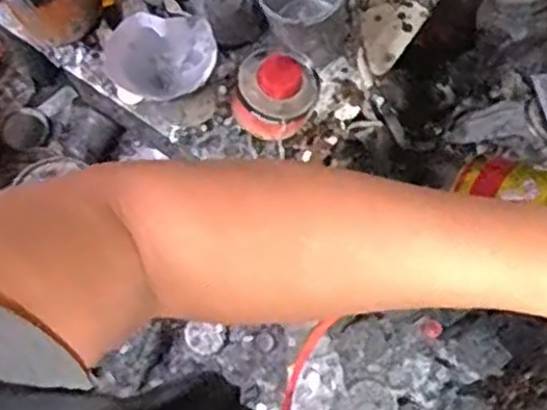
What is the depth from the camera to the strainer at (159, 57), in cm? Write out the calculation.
Opposite edges: (101, 57), (217, 57)
Actual span parallel to the image plane ~ 13.5 cm
Apparent span = 217 - 101 = 116 px
Focal length ~ 750 px
Depth = focal length * actual span / apparent span = 750 * 13.5 / 116 = 87.3 cm
